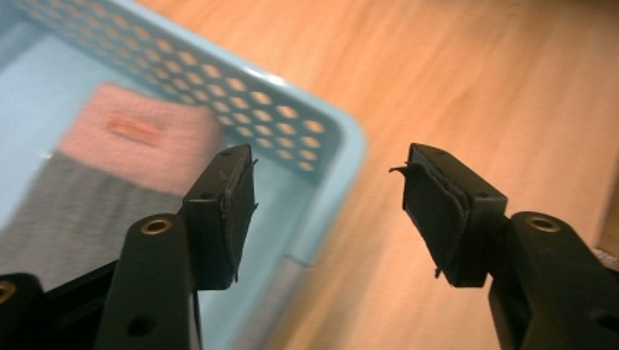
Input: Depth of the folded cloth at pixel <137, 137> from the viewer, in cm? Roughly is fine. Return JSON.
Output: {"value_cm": 21}
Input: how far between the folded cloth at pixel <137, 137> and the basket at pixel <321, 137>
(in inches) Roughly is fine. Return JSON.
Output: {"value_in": 5}
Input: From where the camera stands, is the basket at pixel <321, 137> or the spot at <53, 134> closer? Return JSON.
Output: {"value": "basket at pixel <321, 137>"}
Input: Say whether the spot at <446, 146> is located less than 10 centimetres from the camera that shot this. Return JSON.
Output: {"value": false}
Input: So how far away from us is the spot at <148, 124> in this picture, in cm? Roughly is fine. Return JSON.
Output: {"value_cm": 21}
